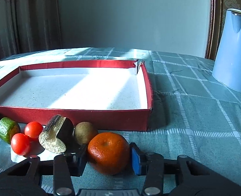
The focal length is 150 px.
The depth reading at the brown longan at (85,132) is 15.9 cm.
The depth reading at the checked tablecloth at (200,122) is 20.8 cm.
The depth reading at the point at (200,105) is 24.8 cm.
